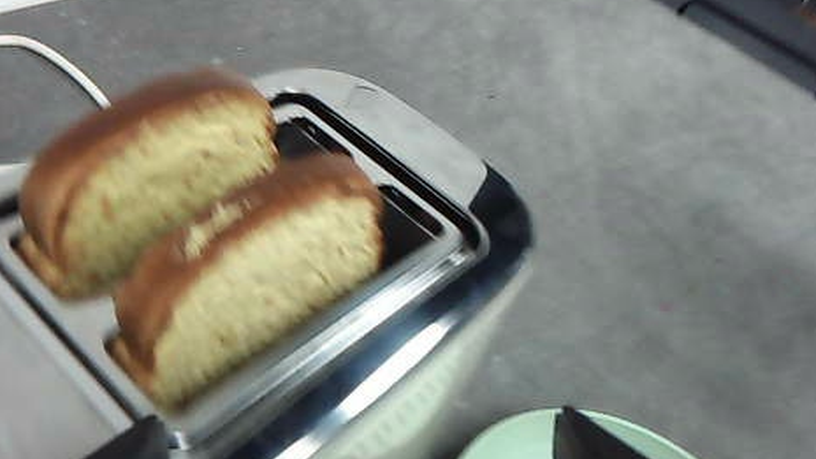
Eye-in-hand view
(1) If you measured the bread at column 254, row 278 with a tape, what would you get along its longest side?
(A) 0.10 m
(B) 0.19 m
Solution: (A)
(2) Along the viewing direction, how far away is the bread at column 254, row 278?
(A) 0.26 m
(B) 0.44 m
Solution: (A)
